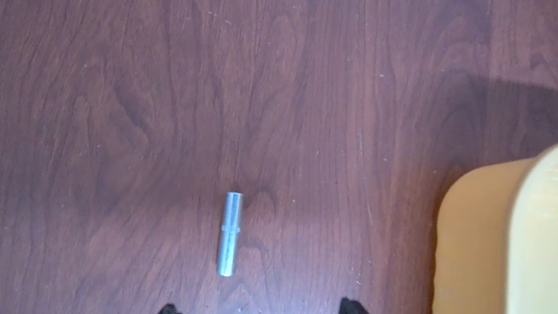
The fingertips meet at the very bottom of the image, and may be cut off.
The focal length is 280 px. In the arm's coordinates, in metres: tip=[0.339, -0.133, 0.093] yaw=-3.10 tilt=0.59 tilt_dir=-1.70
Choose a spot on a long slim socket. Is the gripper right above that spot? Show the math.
Long slim socket: pixel (232, 212)
Spot straight below the gripper: (251, 249)
Gap right in the picture ~ -0.012 m
Gap up in the picture ~ 0.023 m
Picture right, in the arm's axes = (cos(yaw), sin(yaw)) = (cos(-3.10), sin(-3.10)) = (-0.999, -0.042)
Picture up, in the arm's axes = (-sin(yaw), cos(yaw)) = (0.042, -0.999)
Move = gap right * picture right + gap up * picture up = -0.012 * (-0.999, -0.042) + 0.023 * (0.042, -0.999) = (0.013, -0.022) m
New position = tip + move = (0.339, -0.133) + (0.013, -0.022) = (0.352, -0.155) m
Distance to move = sqrt(0.013**2 + (-0.022)**2) = 0.026 m
Lined up (within 0.02 m)? 0.026 >= 0.02, so no
